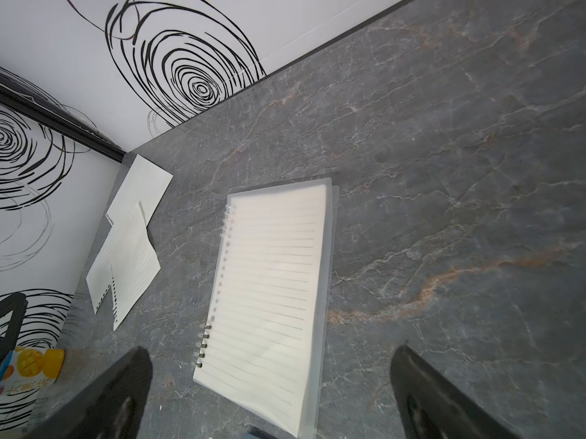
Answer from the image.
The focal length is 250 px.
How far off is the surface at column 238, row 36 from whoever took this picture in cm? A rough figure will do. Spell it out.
thirty-nine centimetres
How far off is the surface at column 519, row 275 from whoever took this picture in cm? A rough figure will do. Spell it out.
seventeen centimetres
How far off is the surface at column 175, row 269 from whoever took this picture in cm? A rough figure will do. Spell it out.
thirty-seven centimetres
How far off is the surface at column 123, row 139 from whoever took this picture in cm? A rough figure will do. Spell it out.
sixty-eight centimetres
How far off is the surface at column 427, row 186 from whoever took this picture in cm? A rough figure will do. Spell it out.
twenty-two centimetres
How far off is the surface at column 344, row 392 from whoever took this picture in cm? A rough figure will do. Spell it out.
twenty centimetres
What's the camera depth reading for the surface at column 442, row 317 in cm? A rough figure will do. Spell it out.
eighteen centimetres
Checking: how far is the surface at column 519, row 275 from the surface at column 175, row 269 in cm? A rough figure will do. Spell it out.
thirty-nine centimetres
